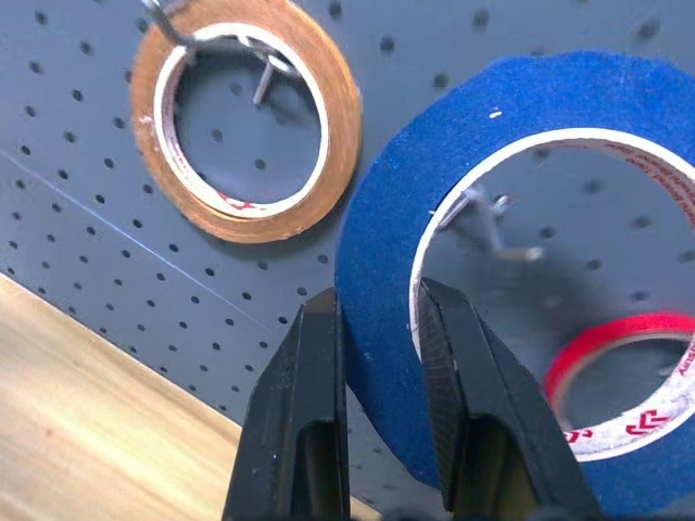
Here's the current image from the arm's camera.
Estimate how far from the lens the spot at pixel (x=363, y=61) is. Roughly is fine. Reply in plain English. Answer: Around 0.16 meters.
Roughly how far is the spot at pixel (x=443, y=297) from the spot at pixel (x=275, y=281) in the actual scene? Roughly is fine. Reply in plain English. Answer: My estimate is 0.15 meters.
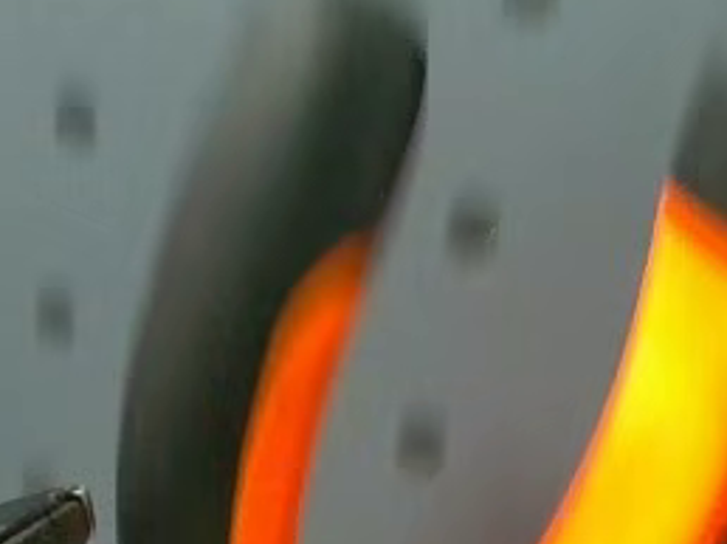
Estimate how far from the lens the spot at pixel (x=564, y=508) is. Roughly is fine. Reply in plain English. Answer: Around 0.12 meters.
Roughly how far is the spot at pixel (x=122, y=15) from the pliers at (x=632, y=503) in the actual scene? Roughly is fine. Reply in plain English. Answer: My estimate is 0.08 meters.
